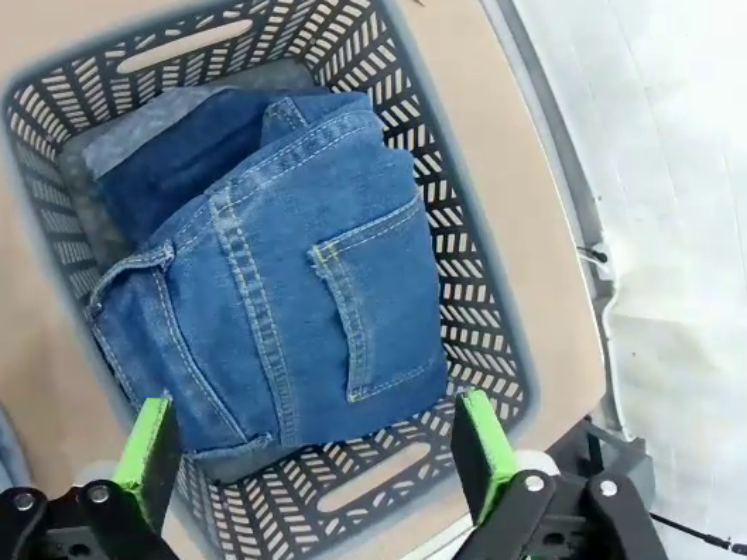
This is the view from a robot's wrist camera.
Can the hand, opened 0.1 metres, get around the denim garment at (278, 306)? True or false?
False.
